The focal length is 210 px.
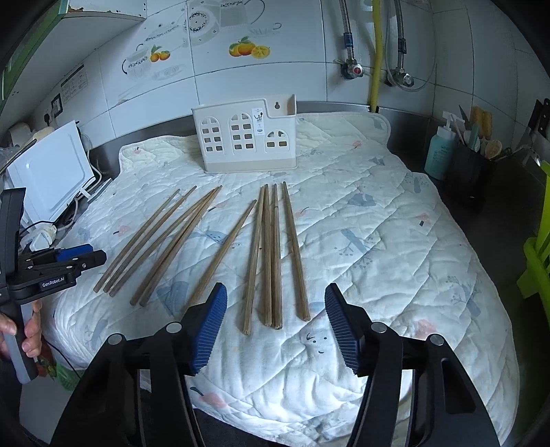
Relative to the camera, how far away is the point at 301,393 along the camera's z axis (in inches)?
5.08

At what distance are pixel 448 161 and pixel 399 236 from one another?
0.287 metres

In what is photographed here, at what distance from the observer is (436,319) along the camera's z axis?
0.145 m

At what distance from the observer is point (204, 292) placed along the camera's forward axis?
200 mm

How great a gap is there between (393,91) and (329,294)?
569 mm

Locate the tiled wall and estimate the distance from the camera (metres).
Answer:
(275,69), 0.398 metres

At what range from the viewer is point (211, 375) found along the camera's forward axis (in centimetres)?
13.9

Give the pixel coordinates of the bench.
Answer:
(481,241)

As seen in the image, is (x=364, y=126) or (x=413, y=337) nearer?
(x=413, y=337)

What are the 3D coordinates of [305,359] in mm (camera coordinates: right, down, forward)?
(25, 99, 144)

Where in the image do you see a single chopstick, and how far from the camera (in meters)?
(223, 251), 0.238 meters

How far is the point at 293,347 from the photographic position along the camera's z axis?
0.505ft

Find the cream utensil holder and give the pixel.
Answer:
(244, 144)

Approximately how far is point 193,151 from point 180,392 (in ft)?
1.867

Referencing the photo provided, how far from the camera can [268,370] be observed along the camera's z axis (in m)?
0.140

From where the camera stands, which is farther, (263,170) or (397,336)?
(263,170)

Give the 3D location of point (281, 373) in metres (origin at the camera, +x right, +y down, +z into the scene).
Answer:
(0.006, 0.108, 0.138)

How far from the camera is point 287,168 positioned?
0.390 meters

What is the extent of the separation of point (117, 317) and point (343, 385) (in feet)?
0.772

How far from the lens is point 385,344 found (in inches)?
2.45

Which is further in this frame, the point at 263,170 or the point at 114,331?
the point at 263,170
